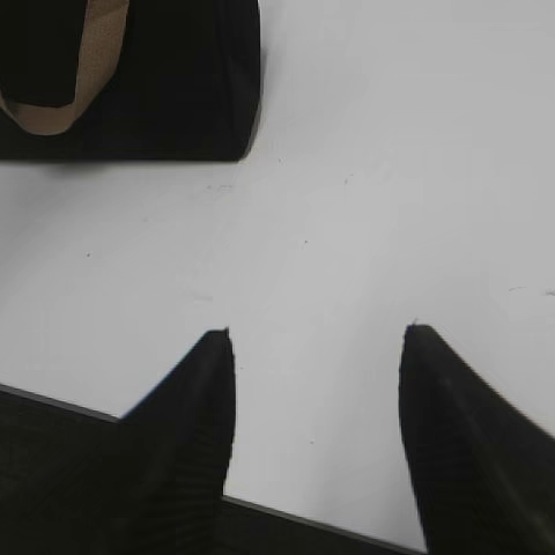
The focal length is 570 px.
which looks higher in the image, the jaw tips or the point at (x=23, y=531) the jaw tips
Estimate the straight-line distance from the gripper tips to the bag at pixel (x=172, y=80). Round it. roughly 33 centimeters
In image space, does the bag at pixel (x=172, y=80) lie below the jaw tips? no
